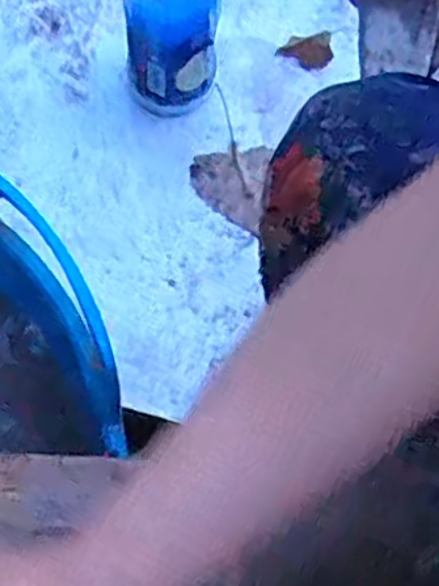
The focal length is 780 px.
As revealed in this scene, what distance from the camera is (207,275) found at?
1.949 ft

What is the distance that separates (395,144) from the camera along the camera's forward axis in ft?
0.980

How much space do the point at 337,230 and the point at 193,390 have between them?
0.283m

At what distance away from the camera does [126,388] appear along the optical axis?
556mm

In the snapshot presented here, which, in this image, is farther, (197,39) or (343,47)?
(343,47)

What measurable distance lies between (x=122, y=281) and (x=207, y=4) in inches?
8.05

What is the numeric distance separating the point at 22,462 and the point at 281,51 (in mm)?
431

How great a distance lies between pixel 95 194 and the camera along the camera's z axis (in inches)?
23.92

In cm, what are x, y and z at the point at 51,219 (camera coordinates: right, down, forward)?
(-13.2, -5.8, 60.5)

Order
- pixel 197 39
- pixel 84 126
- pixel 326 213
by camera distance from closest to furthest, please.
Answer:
pixel 326 213, pixel 197 39, pixel 84 126

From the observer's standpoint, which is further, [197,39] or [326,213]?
[197,39]

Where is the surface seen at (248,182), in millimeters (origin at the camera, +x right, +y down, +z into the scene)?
(22, -86, 616)

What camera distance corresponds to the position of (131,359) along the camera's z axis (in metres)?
0.565

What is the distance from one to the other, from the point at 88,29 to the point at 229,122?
0.481 feet

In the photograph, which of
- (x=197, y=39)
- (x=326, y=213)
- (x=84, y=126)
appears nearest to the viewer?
(x=326, y=213)

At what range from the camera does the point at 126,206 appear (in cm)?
60.8

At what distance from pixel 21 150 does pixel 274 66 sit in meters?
0.219

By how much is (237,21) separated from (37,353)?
0.370 m

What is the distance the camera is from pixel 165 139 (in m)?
0.624

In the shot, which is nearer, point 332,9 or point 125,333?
point 125,333

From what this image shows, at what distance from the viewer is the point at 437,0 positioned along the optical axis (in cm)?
69.7

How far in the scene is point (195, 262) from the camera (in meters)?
0.596

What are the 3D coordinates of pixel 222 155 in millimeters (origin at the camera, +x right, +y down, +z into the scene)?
(1, -109, 622)
